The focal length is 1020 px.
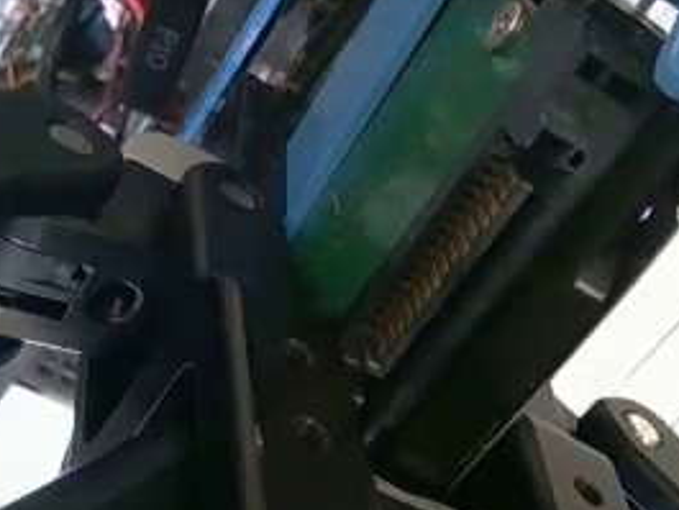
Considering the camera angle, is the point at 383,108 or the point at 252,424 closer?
the point at 252,424

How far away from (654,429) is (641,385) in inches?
14.73

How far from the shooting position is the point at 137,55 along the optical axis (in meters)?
0.15

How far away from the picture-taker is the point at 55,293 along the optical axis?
10.5cm

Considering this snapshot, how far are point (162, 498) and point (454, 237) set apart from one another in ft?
0.13

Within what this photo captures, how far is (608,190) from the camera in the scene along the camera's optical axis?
3.67 inches

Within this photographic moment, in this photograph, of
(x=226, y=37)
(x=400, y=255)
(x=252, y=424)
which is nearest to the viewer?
(x=252, y=424)

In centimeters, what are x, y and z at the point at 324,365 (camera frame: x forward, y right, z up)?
(9.5, -0.2, -1.0)

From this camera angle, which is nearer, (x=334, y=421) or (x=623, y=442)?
(x=334, y=421)

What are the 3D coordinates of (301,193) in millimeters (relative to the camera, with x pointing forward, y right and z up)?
(126, -5, 8)

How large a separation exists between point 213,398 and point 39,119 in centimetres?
4.1

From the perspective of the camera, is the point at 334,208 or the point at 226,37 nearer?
the point at 334,208

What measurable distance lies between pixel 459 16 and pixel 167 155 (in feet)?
0.13

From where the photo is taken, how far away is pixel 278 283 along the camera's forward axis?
104 mm

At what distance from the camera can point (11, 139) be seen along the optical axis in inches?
4.02

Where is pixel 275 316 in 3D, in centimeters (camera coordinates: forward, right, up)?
(9.8, -0.6, -0.6)

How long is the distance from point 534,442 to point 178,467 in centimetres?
3.9

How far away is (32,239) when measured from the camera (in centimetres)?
10.1

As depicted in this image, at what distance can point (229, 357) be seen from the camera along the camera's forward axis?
88mm

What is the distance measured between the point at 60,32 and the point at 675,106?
25.9 cm

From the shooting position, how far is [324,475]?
0.08 meters

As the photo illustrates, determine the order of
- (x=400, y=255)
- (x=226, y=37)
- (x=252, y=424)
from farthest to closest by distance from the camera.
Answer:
(x=226, y=37) > (x=400, y=255) > (x=252, y=424)

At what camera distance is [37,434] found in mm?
268
